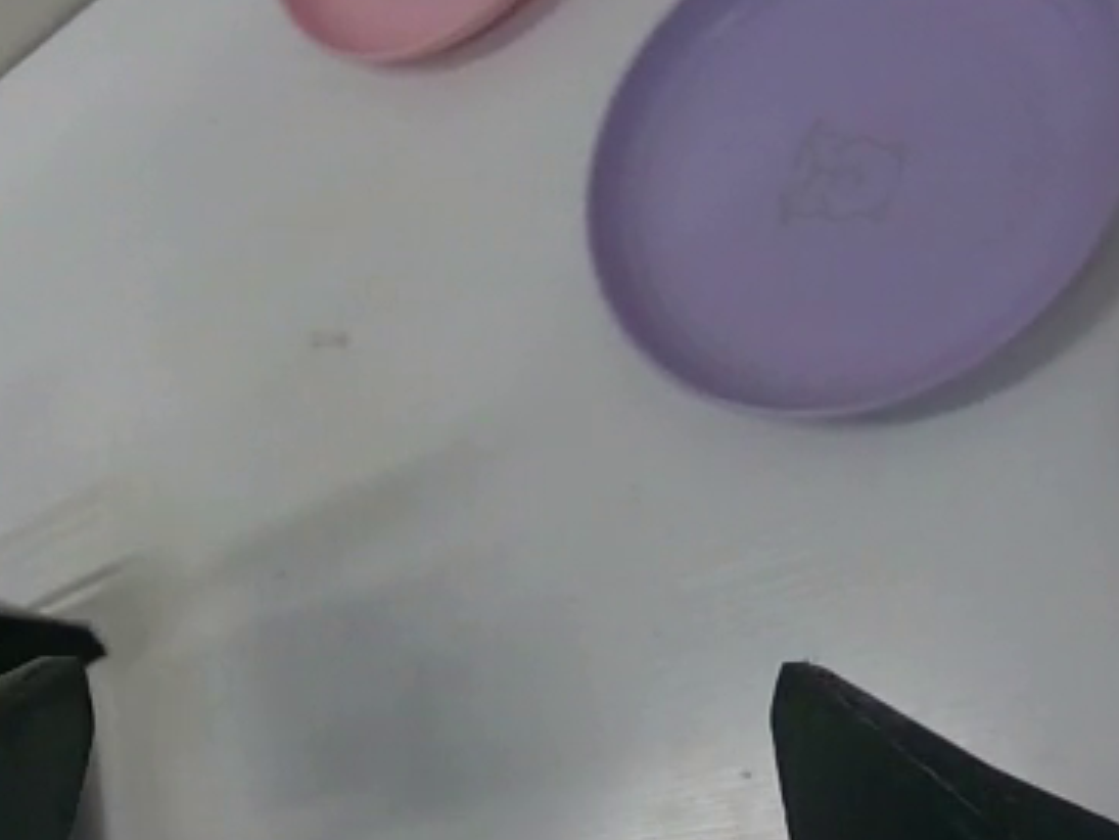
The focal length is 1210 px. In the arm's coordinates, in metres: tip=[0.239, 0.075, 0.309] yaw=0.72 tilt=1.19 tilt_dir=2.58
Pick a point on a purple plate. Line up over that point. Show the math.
Purple plate: at (869, 145)
Spot straight below the gripper: (993, 765)
Offset right in the image ≈ -0.023 m
Offset up in the image ≈ 0.227 m
Image right, in the arm's axes = (cos(yaw), sin(yaw)) = (cos(0.72), sin(0.72)) = (0.752, 0.659)
Image up, in the arm's axes = (-sin(yaw), cos(yaw)) = (-0.659, 0.752)
Move = offset right × image right + offset up × image up = -0.023 × (0.752, 0.659) + 0.227 × (-0.659, 0.752) = (-0.167, 0.156) m
Goal = tip + move = (0.239, 0.075) + (-0.167, 0.156) = (0.072, 0.231) m
Distance to move = √((-0.167)² + 0.156²) = 0.229 m
Lined up before moving (within 0.02 m)? 0.229 ≥ 0.02, so no
